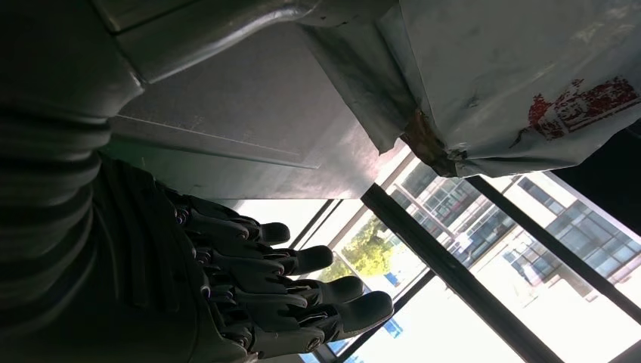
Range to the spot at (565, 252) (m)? Estimated at 2.31 m.
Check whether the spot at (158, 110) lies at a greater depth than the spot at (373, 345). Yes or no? No.
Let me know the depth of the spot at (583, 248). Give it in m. About 2.29 m.
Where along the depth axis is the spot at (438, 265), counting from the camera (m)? Close to 2.62 m.
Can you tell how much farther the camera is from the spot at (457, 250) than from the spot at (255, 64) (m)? 2.44 m farther.
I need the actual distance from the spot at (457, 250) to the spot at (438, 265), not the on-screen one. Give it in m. Looks like 0.21 m.
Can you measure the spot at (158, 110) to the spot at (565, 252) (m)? Estimated: 2.87 m.
